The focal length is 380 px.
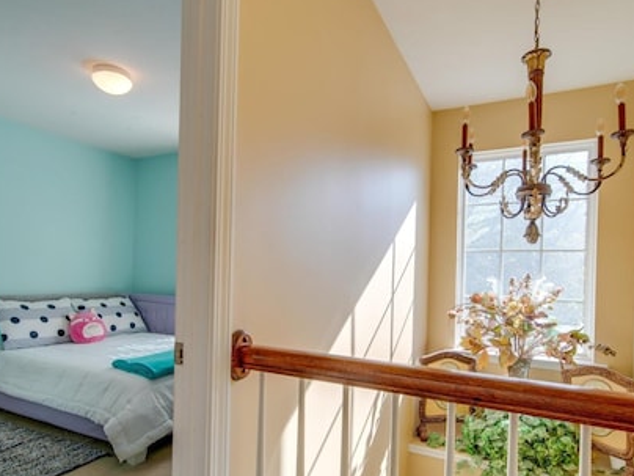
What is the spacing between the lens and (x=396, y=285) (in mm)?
2328

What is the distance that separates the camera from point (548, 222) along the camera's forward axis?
9.34 ft

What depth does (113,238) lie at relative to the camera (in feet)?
15.4

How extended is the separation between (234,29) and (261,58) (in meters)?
0.15

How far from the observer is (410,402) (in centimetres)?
243

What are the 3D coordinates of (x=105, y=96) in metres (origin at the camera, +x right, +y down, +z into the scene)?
(-1.69, -1.10, 3.30)

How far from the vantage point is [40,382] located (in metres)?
2.71

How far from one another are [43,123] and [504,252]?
4381mm

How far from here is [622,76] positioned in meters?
2.60

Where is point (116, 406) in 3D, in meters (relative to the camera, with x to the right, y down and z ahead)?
(-1.25, 1.07, 2.32)

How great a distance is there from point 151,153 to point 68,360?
2768mm

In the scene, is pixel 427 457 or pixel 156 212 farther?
pixel 156 212

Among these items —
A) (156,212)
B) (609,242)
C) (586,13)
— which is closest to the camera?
(586,13)

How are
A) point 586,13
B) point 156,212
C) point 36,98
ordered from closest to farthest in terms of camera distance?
point 586,13 < point 36,98 < point 156,212

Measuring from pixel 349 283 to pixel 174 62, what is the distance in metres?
1.98

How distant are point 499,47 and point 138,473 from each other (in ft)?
10.8

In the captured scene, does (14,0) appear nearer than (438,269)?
Yes

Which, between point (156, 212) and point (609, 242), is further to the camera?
point (156, 212)

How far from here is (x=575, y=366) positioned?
2227mm

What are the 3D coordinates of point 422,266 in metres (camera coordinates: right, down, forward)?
(0.84, 0.24, 2.94)

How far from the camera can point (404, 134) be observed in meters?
2.54

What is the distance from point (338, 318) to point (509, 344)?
1.18m

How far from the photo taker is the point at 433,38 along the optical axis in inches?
91.3
